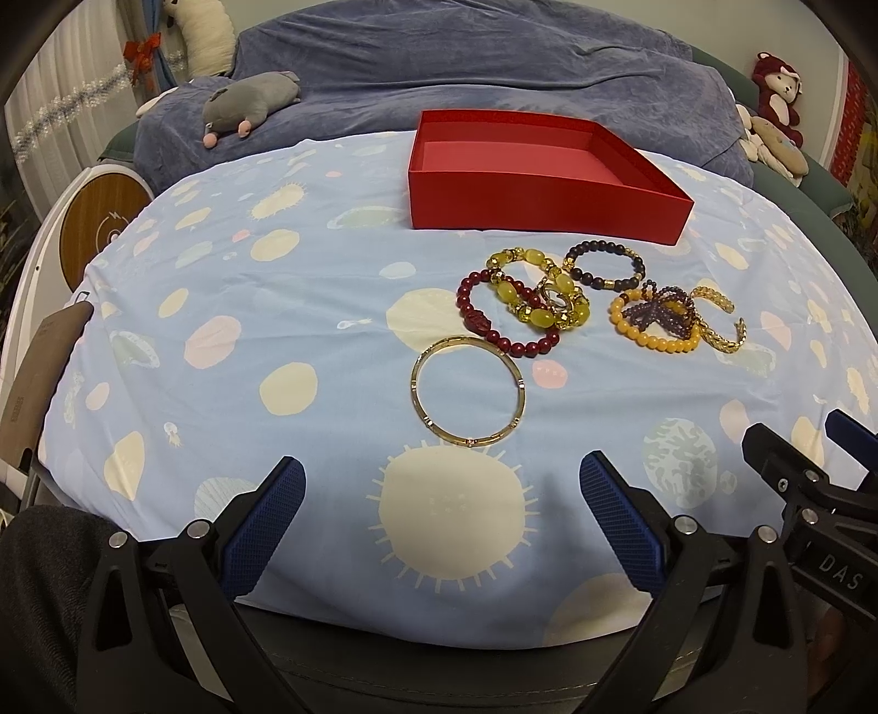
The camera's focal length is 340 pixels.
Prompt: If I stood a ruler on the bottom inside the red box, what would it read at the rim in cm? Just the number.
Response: 4.7

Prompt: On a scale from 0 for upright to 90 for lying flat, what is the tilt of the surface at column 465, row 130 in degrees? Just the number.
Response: 4

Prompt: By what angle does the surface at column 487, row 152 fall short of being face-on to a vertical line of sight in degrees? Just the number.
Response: 1

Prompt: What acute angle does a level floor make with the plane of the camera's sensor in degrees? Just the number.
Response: 37

